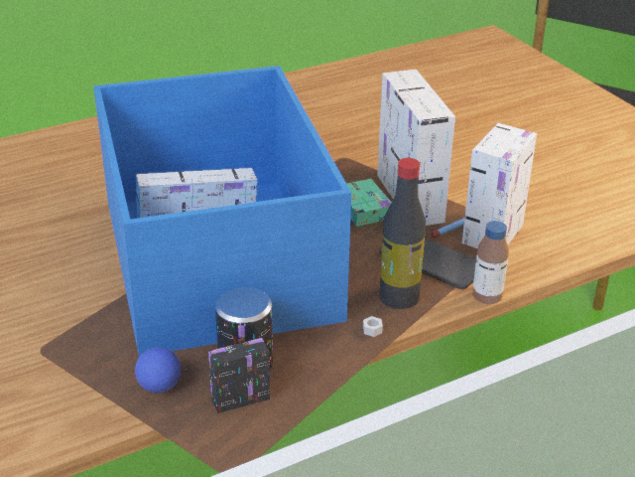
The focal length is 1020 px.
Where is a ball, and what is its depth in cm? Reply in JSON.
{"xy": [158, 370], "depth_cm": 132.0}
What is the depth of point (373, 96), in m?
2.071
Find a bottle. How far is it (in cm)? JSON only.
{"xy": [491, 264], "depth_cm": 148.1}
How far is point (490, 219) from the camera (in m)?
1.595
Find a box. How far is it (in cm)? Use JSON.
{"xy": [367, 203], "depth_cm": 169.4}
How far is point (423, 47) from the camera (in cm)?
227.2
